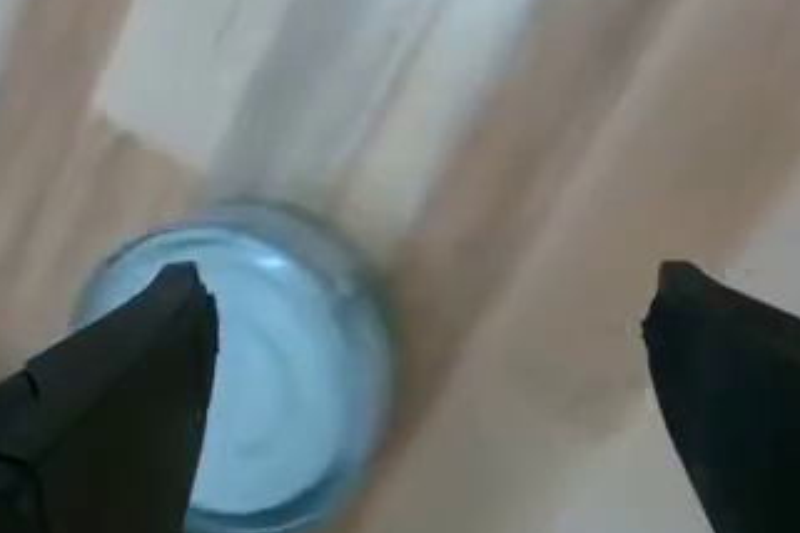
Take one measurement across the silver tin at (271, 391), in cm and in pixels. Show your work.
Real size ≈ 8.5 cm
Edge pixels: (182, 222), (333, 508)
Apparent size = sqrt((333 - 182)^2 + (508 - 222)^2) = 323 px
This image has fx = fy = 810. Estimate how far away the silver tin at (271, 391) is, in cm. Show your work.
Depth = focal length * real size / apparent size = 810 * 8.5 / 323 = 21.3 cm
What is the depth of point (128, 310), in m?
0.090
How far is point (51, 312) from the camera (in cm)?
25.9
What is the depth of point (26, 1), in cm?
24.5
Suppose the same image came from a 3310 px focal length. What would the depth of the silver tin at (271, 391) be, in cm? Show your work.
Depth = focal length * real size / apparent size = 3310 * 8.5 / 323 = 87.1 cm
